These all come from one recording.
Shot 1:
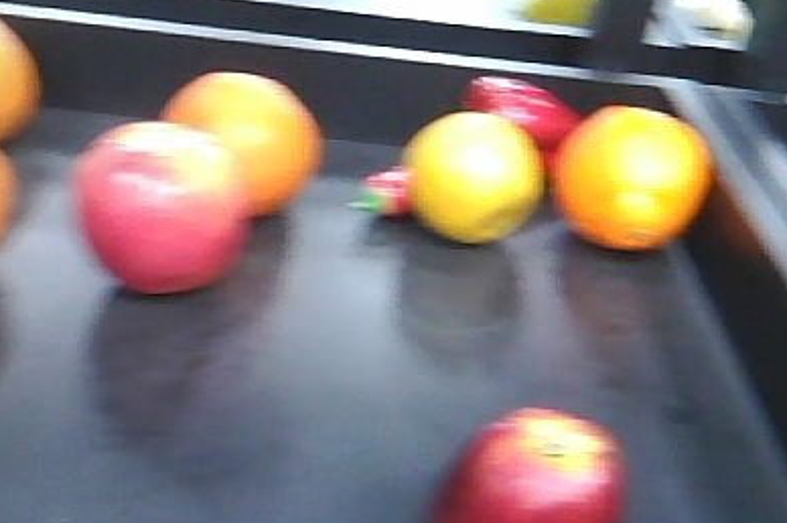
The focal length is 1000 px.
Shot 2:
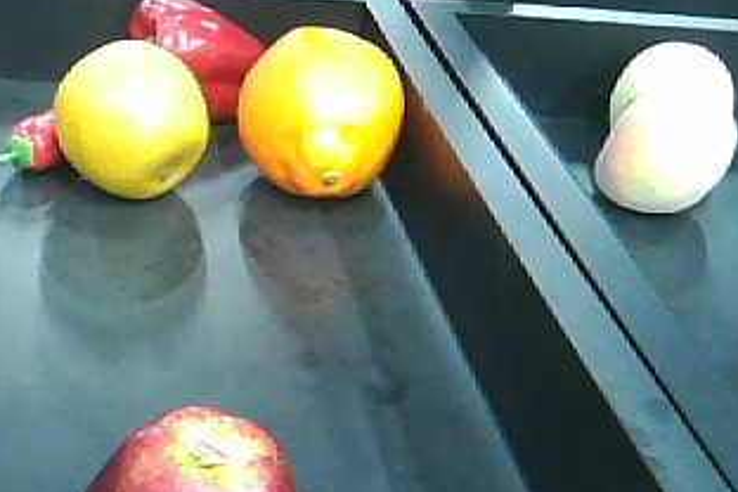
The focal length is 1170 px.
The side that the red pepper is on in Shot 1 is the right.
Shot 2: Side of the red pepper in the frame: left.
